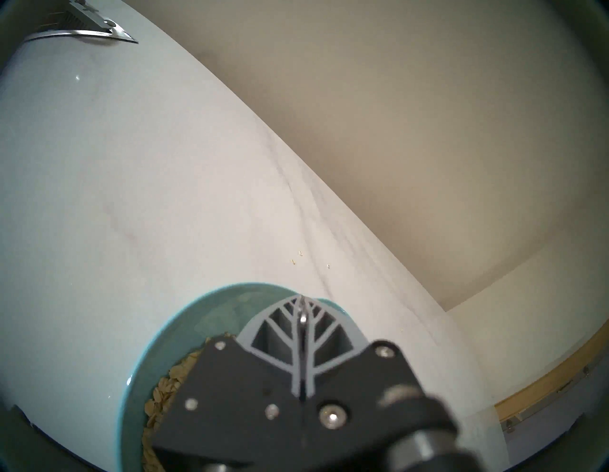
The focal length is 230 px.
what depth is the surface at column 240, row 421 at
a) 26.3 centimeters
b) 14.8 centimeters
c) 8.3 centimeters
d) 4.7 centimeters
d)

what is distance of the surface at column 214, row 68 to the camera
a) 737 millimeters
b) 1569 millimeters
a)

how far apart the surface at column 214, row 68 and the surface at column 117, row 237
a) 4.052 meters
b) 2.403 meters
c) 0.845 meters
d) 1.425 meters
c)

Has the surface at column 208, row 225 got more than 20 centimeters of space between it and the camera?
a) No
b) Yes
b)

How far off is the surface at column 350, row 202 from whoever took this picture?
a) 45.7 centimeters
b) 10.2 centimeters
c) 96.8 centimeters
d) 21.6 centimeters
c)

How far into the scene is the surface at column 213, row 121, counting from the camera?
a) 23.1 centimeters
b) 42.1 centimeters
b)

